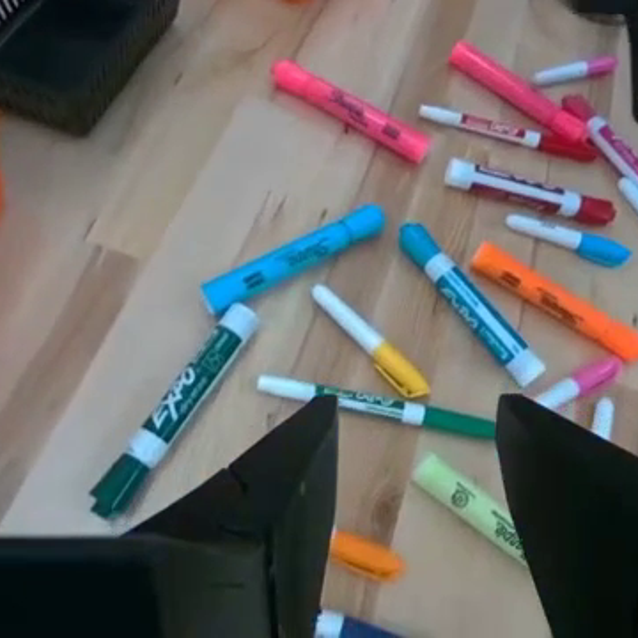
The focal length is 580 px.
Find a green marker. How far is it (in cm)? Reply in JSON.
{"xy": [116, 488], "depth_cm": 25.9}
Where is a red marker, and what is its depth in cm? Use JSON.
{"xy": [537, 140], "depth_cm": 42.1}
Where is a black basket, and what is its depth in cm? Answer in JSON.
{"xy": [41, 54], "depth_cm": 37.2}
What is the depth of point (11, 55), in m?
0.366
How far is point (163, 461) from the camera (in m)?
0.281
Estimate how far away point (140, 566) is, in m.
0.035
